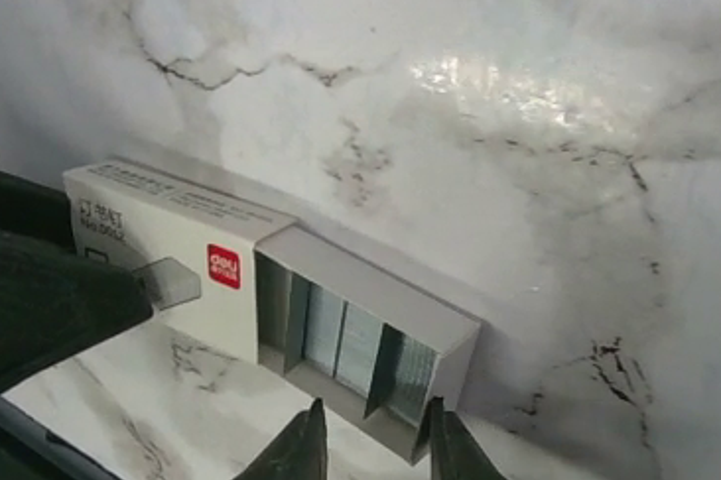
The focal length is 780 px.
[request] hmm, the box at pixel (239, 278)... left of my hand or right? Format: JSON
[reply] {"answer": "left"}
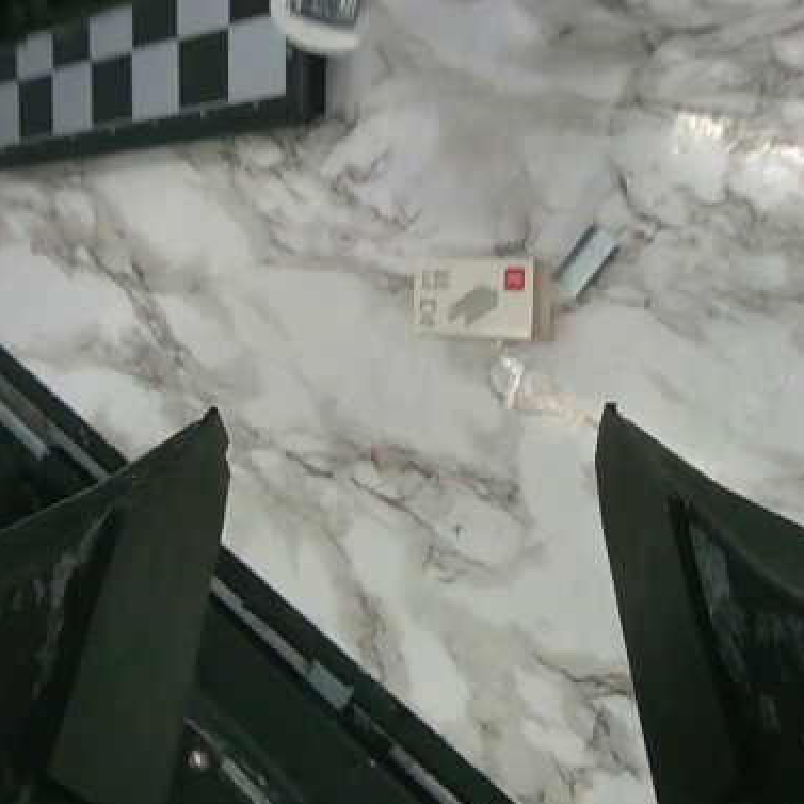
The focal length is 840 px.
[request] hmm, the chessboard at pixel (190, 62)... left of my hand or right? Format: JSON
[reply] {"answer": "left"}
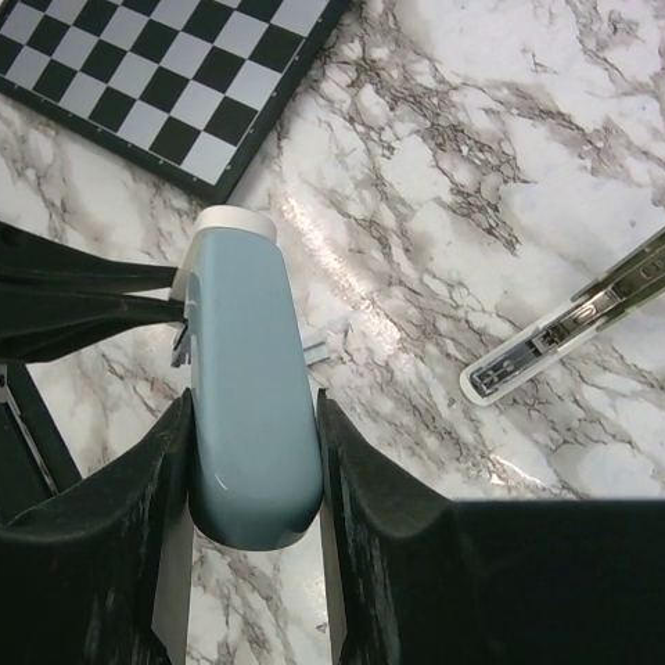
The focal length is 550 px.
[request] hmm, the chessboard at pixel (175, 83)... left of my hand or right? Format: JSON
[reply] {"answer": "left"}
